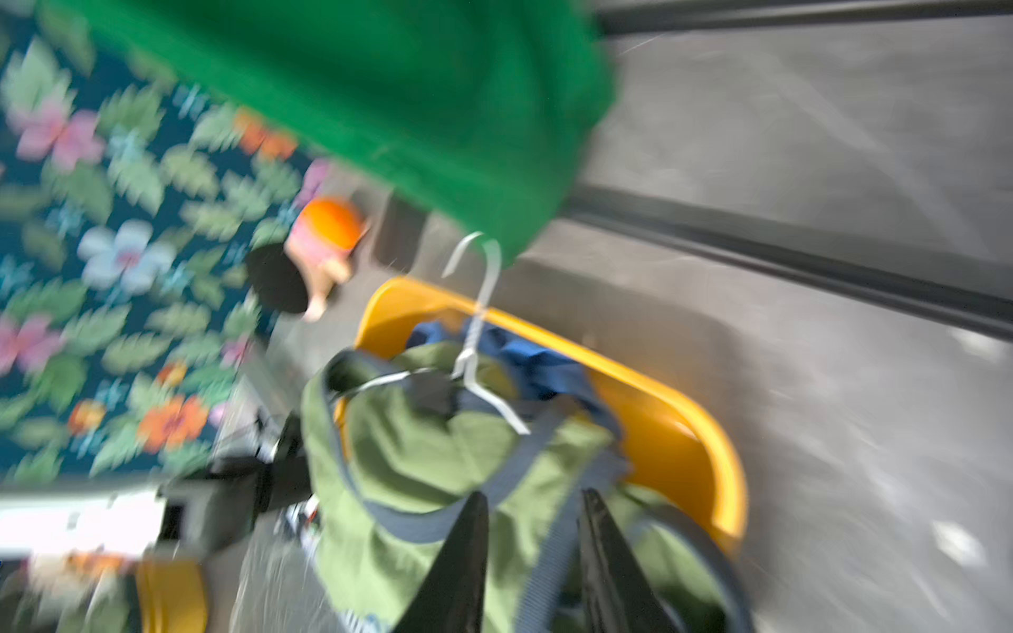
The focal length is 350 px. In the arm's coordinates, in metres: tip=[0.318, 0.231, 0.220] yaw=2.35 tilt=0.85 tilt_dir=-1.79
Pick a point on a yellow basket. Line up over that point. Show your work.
Yellow basket: at (677, 447)
Going straight down, the gripper lands at: (525, 510)
Error right in the image ≈ 0.006 m
Error up in the image ≈ -0.005 m (as if seen from straight overhead; perspective puts the point's pixel above the landing spot)
Image right, in the arm's axes = (cos(yaw), sin(yaw)) = (cos(2.35), sin(2.35)) = (-0.703, 0.711)
Image up, in the arm's axes = (-sin(yaw), cos(yaw)) = (-0.711, -0.703)
Move = error right · image right + error up · image up = 0.006 · (-0.703, 0.711) + (-0.005) · (-0.711, -0.703) = (-0.001, 0.008) m
New position = tip + move = (0.318, 0.231) + (-0.001, 0.008) = (0.317, 0.239) m
Length of the move = √((-0.001)² + 0.008²) = 0.008 m
Lined up already (within 0.02 m)? 0.008 < 0.02, so yes
